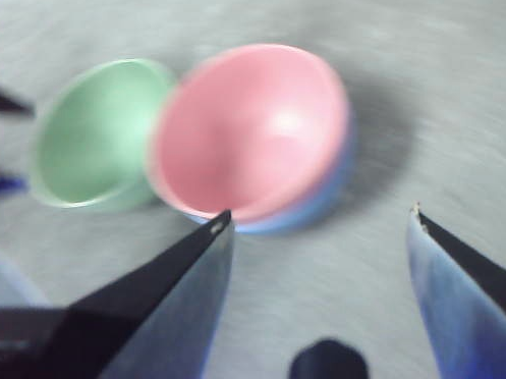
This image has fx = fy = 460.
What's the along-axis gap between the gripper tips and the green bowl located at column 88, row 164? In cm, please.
Around 31.2 centimeters
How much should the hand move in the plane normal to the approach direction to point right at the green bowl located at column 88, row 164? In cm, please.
Left by 23.7 centimeters / down by 12.8 centimeters
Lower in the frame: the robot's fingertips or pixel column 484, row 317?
Pixel column 484, row 317
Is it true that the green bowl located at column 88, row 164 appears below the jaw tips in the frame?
No
